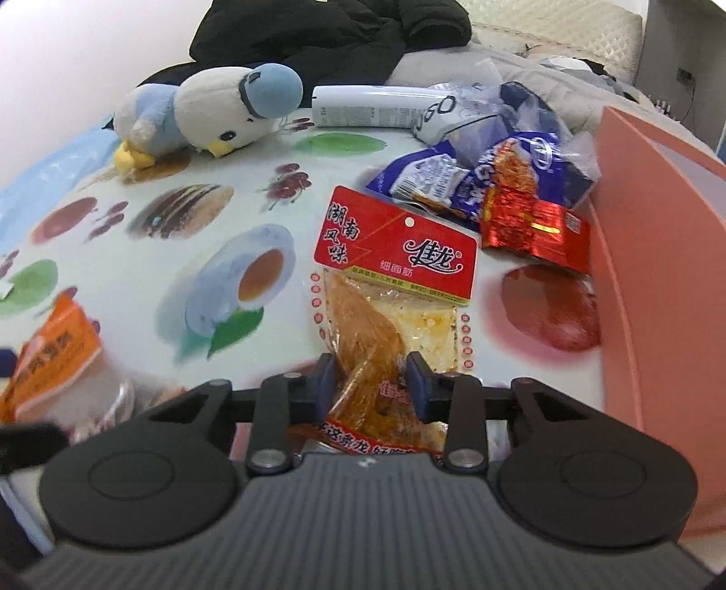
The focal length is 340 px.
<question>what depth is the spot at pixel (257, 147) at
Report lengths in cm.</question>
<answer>Roughly 37.4 centimetres from the viewpoint.</answer>
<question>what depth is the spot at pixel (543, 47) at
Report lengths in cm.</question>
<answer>Roughly 119.2 centimetres from the viewpoint.</answer>
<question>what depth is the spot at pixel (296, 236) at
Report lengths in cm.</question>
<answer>Roughly 25.1 centimetres from the viewpoint.</answer>
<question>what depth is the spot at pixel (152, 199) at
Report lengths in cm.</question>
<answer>Roughly 29.7 centimetres from the viewpoint.</answer>
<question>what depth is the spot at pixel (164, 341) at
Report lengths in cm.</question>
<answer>Roughly 17.4 centimetres from the viewpoint.</answer>
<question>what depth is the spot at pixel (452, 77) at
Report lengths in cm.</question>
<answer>Roughly 46.4 centimetres from the viewpoint.</answer>
